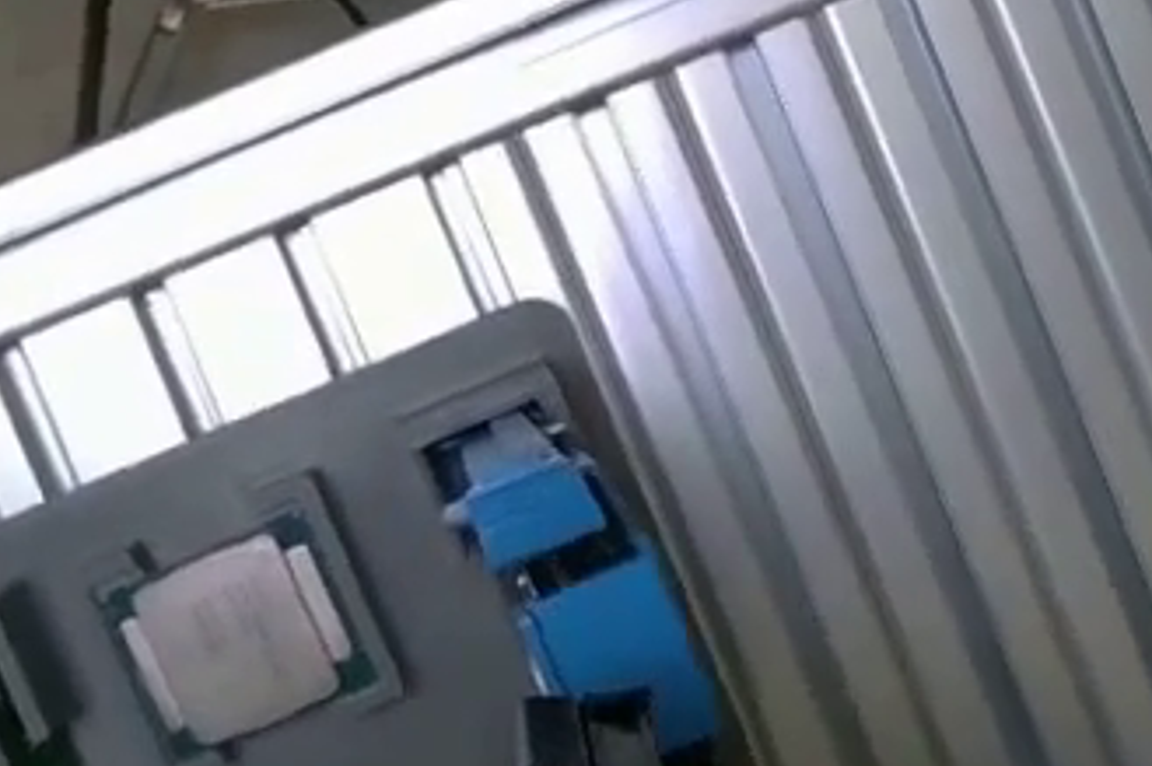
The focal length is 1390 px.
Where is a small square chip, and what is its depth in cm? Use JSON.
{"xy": [236, 634], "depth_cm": 32.8}
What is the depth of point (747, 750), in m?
0.34
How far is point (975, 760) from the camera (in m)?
0.34
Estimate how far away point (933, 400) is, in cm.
34.8
